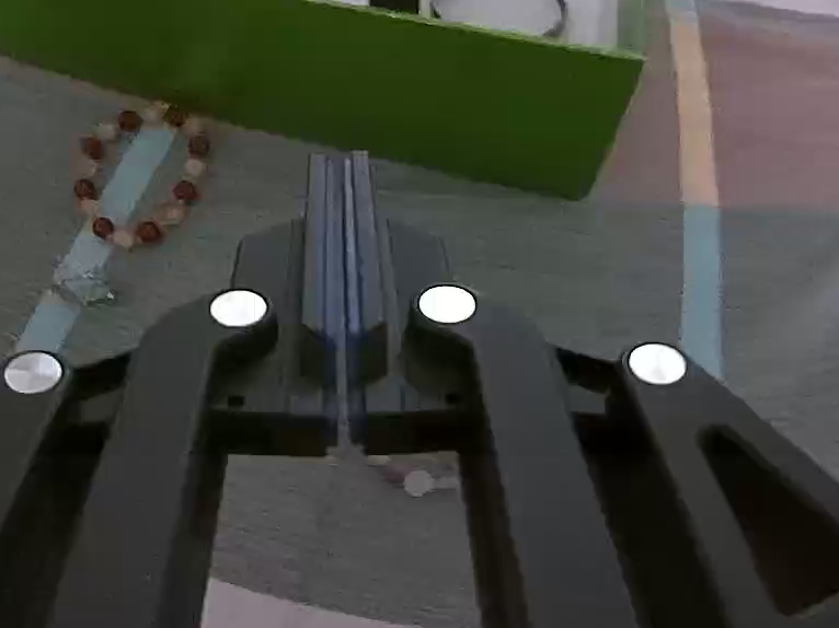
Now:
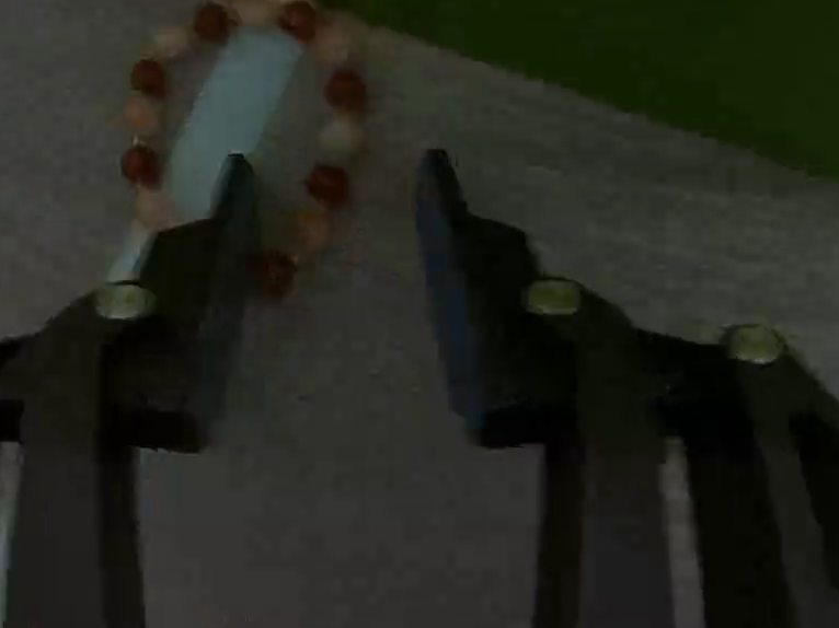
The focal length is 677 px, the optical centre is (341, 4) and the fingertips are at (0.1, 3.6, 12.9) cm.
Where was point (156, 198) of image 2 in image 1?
[94, 205]
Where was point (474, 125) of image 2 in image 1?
[271, 163]
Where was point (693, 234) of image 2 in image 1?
[430, 222]
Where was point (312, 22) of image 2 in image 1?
[183, 117]
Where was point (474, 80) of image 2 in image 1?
[273, 141]
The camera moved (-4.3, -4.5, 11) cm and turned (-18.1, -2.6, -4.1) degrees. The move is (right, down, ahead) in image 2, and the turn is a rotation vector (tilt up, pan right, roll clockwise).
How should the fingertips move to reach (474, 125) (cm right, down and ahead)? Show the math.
In image 1: (271, 163)
Lens distortion: small
Without the rotation = (271, 163) rotated by (18.1, 2.6, 4.1) degrees = (300, -58)
Shift in y = -58 - 125 = -183 px
Pixels from centre = -58 - 4 = -62 px
Depth = (focal length * move down - pixels from centre * move ahead) / shift = (677 * (-4.5) - (-62) * 11) / (-183) = (-3046.5 - (-682)) / (-183) = -2364.5 / (-183) = 12.9 cm
Right of the camera = (x - centre x) * depth / focal length = (474 - 341) * 12.9 / 677 = 2.5 cm
Down from the camera = (y - centre y) * depth / focal length = (125 - 4) * 12.9 / 677 = 2.3 cm
Offset = (right, down, depth) - fingertips = (2.5, 2.3, 12.9) - (0.1, 3.6, 12.9) = (2.4, -1.3, 0.0) cm
Would closing now pinch that exact spot? maybe
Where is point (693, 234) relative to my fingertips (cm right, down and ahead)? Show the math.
In image 1: (430, 222)
Lens distortion: too large to triangulate
Depth: about 12.1 cm
Right of the camera: about 7.3 cm
Down from the camera: about 4.8 cm
Offset = (right, down, depth) - fingertips = (7.3, 4.8, 12.1) - (0.1, 3.6, 12.9) = (7.2, 1.2, -0.8) cm
Would closing now pinch that exact spot? no
